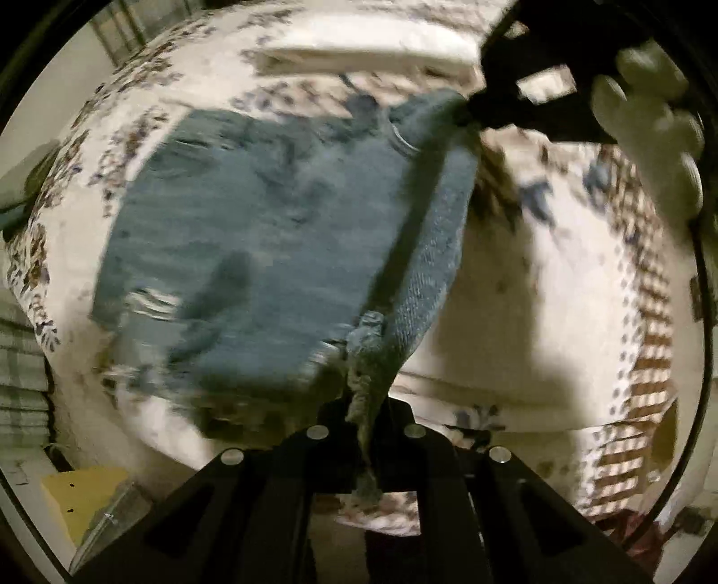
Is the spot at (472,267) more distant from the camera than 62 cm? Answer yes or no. No.
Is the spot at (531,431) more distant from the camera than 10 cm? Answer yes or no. Yes.
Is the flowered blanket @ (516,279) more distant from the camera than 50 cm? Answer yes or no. No.
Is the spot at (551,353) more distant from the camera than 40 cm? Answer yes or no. No.
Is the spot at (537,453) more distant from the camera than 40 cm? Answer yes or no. No.
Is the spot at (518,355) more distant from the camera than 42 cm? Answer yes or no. No.
